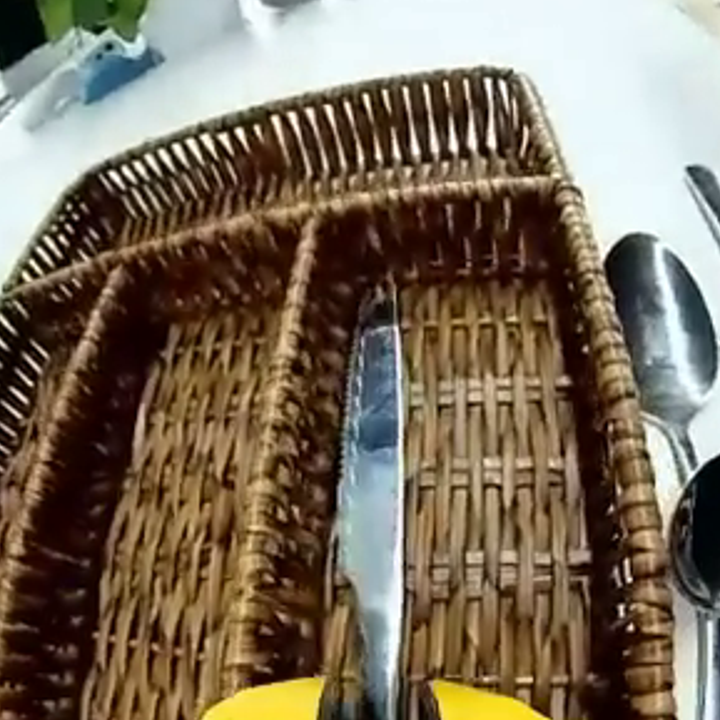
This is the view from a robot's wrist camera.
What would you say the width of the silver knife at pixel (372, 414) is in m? The span of the silver knife at pixel (372, 414) from edge to edge is 0.018 m.
